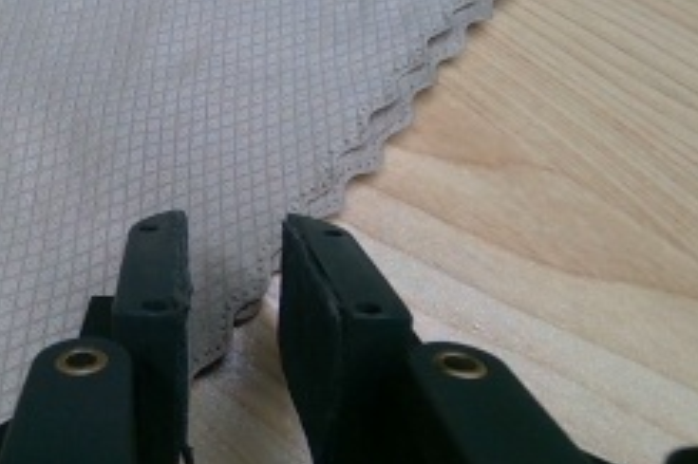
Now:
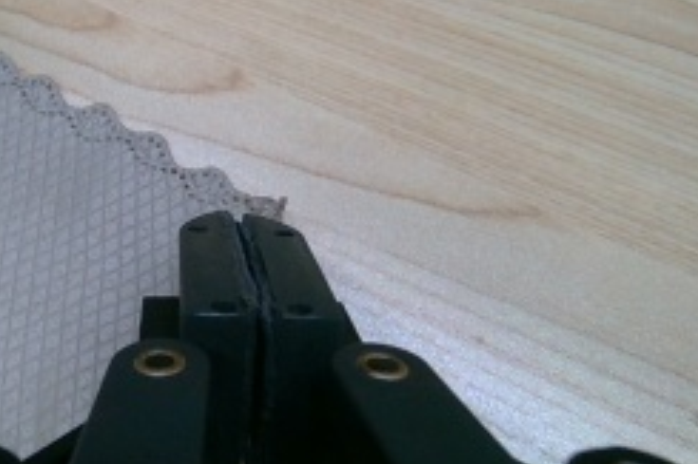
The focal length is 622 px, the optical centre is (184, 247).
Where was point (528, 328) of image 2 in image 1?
[674, 2]
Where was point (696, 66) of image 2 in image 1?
out of view
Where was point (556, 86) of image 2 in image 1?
out of view
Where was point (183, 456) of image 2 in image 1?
on the gripper
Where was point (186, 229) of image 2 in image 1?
on the gripper
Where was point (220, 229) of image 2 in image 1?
on the gripper
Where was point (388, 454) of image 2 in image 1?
on the gripper
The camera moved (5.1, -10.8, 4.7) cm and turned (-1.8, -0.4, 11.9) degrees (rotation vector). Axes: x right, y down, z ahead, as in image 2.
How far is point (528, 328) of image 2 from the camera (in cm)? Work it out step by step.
Match in image 1: (674, 2)
Lens distortion: small
Without the rotation = (674, 2) rotated by (1.8, 0.4, -11.9) degrees = (624, -121)
Parallax in y = -121 - 328 = -449 px
Pixels from centre = -121 - 247 = -368 px
Depth = (focal length * move down - pixels from centre * move ahead) / parallax = (622 * (-10.8) - (-368) * 4.7) / (-449) = (-6717.6 - (-1729.6)) / (-449) = -4988 / (-449) = 11.1 cm
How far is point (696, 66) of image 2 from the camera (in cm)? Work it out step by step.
Match in image 1: out of view, so can't triangulate
Depth by eye ~ 13.3 cm
